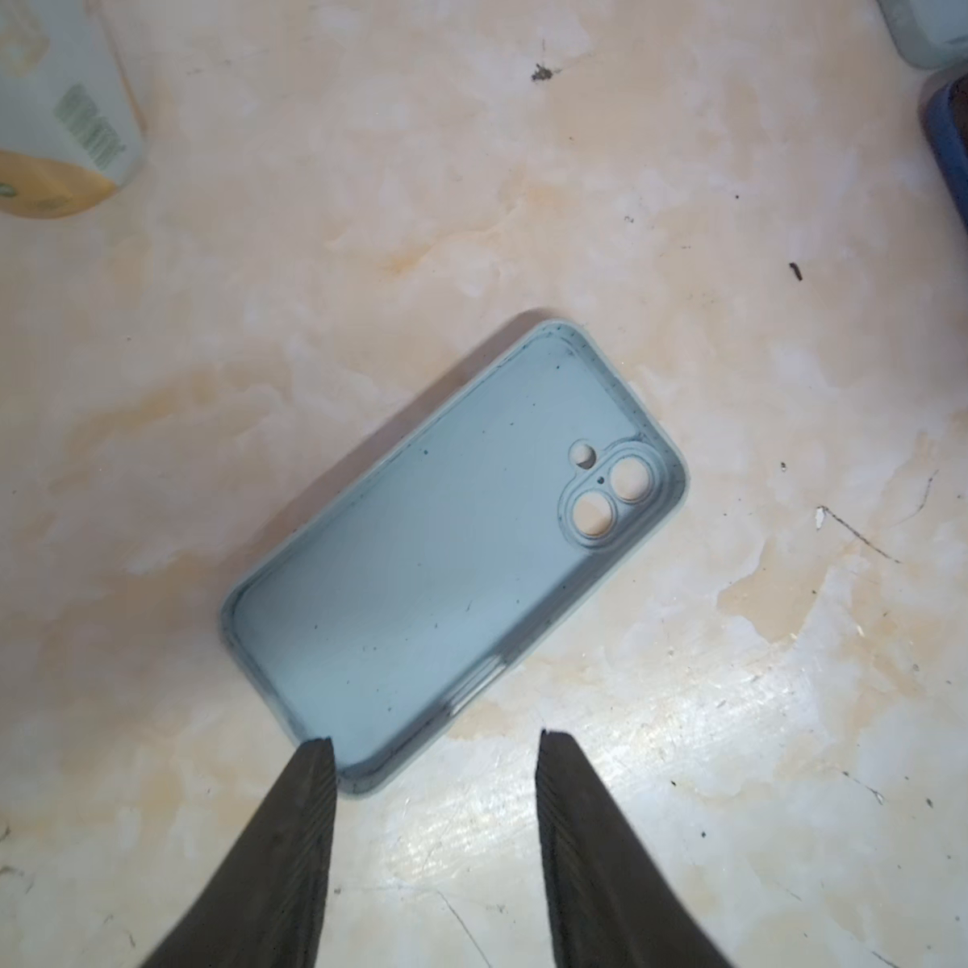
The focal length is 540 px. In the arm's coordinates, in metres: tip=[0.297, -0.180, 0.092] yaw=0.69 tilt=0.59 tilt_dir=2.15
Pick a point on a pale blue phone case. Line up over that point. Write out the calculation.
Pale blue phone case: at (447, 577)
Spot straight below the gripper: (412, 660)
Gap right in the image ~ 0.011 m
Gap up in the image ~ 0.025 m
Image right, in the arm's axes = (cos(yaw), sin(yaw)) = (cos(0.69), sin(0.69)) = (0.771, 0.637)
Image up, in the arm's axes = (-sin(yaw), cos(yaw)) = (-0.637, 0.771)
Move = gap right * image right + gap up * image up = 0.011 * (0.771, 0.637) + 0.025 * (-0.637, 0.771) = (-0.007, 0.026) m
New position = tip + move = (0.297, -0.180) + (-0.007, 0.026) = (0.290, -0.154) m
Length of the move = sqrt((-0.007)**2 + 0.026**2) = 0.027 m
Already lined up (within 0.02 m)? 0.027 >= 0.02, so no
